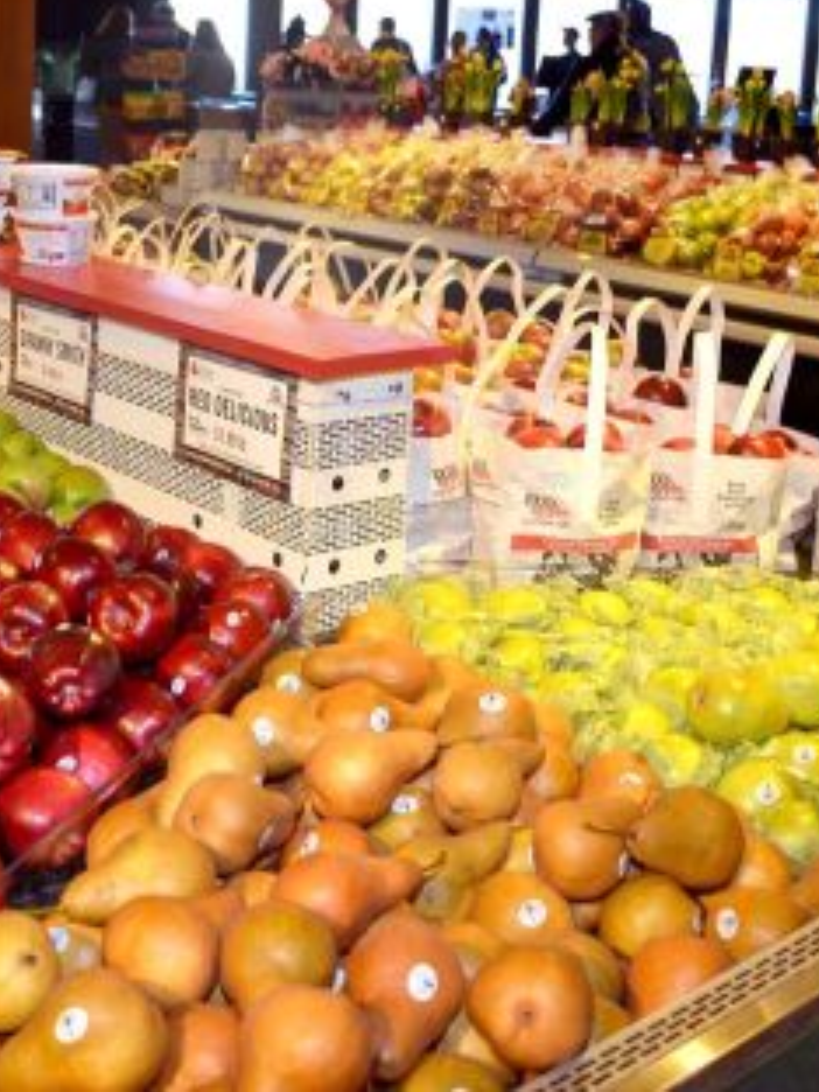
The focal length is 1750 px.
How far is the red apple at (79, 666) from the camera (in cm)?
201.2
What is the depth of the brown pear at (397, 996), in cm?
151.3
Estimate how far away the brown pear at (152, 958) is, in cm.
152.7
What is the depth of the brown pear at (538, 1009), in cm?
149.6
